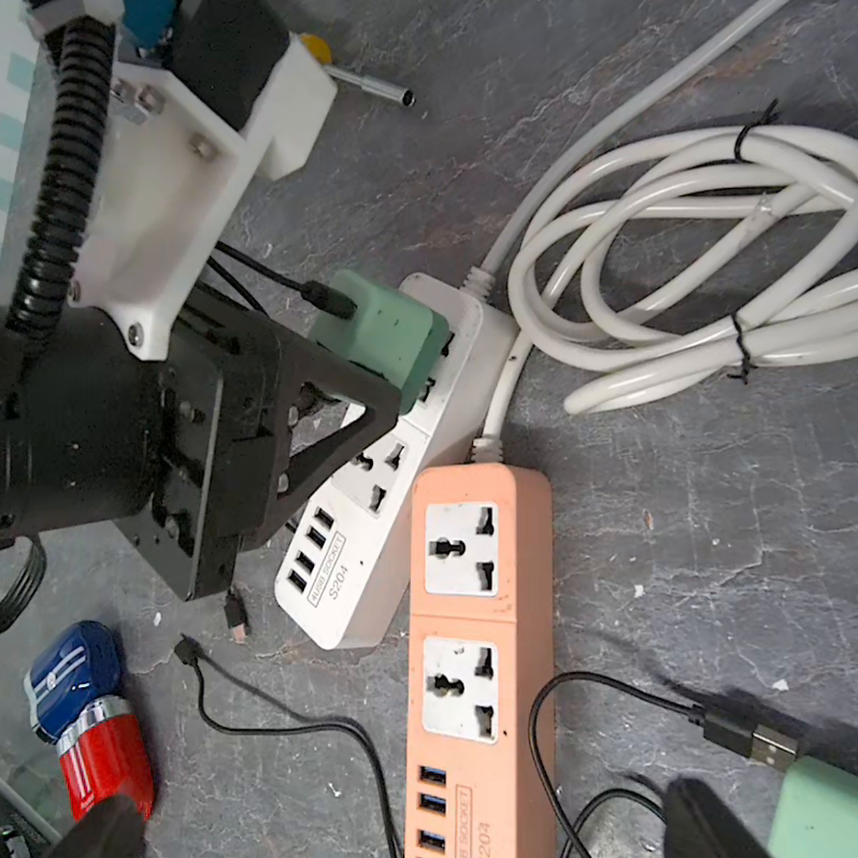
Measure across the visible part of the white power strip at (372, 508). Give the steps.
True size ≈ 15.9 cm
Opposite edges: (313, 640), (467, 296)
Apparent size = √((467 - 313)² + (640 - 296)²) = 377 px
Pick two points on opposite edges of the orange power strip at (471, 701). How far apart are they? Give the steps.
True size ≈ 5.0 cm
Opposite edges: (410, 701), (533, 701)
Apparent size = 533 - 410 = 123 px
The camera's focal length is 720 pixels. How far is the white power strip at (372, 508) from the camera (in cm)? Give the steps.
Distance = focal length · true size / apparent size = 720 · 15.9 / 377 = 30.4 cm
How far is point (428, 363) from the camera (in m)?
0.274
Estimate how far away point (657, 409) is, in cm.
27.6
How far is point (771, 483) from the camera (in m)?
0.248
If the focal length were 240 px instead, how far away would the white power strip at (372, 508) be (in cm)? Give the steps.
Distance = focal length · true size / apparent size = 240 · 15.9 / 377 = 10.1 cm
